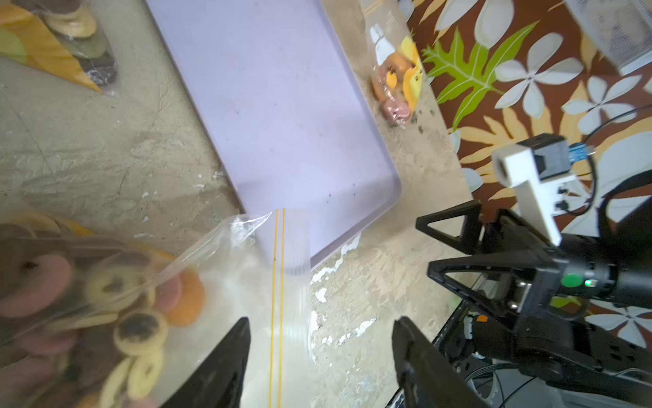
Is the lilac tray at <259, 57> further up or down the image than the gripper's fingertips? up
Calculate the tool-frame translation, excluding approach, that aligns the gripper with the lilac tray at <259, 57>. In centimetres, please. left: 8 / up: 11
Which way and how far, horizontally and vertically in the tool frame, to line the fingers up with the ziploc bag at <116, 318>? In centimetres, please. left: 14 / down: 4
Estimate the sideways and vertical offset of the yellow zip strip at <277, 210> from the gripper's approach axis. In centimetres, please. left: 5 / down: 3
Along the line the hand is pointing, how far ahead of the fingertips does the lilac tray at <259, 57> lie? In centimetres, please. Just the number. 28
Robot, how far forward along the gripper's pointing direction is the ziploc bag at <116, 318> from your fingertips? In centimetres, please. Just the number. 4
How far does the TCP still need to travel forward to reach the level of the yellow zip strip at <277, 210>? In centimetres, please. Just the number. 16
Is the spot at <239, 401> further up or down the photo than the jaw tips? down
